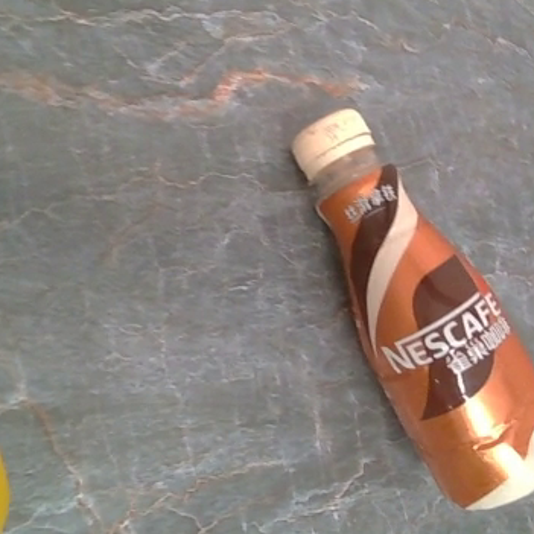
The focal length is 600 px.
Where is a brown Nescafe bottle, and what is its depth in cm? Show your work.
Pixel: (431, 338)
Edges: (316, 122), (525, 497)
Size in the image = √((525 - 316)² + (497 - 122)²) = 429 px
Physical size ≈ 16.2 cm
Depth = focal length · physical size / size in the image = 600 · 16.2 / 429 = 22.7 cm
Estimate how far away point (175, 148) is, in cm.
22.6
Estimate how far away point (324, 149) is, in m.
0.24
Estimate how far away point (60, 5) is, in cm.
21.0
